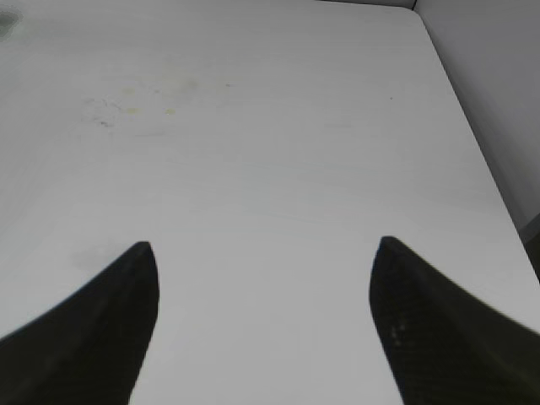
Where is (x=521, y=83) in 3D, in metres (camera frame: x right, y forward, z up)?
(0.264, 0.442, 0.109)

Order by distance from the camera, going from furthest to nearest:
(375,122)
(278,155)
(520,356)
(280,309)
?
(375,122) → (278,155) → (280,309) → (520,356)

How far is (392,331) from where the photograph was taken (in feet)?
0.350

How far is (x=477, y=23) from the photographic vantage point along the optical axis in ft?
1.667

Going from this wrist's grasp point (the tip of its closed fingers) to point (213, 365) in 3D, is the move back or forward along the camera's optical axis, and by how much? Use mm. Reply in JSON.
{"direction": "forward", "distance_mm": 172}

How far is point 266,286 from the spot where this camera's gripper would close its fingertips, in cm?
21.9

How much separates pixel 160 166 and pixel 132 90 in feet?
0.386

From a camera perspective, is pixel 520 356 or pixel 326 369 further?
pixel 326 369

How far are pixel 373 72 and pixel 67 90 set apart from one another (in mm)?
359

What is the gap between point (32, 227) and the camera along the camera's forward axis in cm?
34.8

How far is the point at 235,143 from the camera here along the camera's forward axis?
16.82 inches

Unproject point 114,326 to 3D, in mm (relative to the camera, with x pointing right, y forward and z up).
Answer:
(-33, 88, -30)

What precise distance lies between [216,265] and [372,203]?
15.9 cm

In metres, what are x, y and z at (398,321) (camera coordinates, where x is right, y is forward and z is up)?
(0.031, 0.103, -0.033)

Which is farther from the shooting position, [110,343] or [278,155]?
[278,155]

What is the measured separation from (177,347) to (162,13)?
0.447 m

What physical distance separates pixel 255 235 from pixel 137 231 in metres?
0.100

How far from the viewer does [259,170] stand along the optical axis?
408 mm

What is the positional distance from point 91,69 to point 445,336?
0.493m

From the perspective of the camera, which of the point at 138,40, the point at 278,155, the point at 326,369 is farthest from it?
the point at 138,40

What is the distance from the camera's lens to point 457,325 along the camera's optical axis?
0.078 m

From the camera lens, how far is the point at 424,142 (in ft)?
1.482

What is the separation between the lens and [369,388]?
0.293m

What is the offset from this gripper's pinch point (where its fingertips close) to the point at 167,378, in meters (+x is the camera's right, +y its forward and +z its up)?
(-0.070, 0.164, -0.105)

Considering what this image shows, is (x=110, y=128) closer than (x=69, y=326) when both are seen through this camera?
No

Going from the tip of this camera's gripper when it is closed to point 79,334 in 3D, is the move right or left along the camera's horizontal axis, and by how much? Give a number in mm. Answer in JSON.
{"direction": "left", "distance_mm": 33}

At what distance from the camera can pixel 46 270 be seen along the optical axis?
326 millimetres
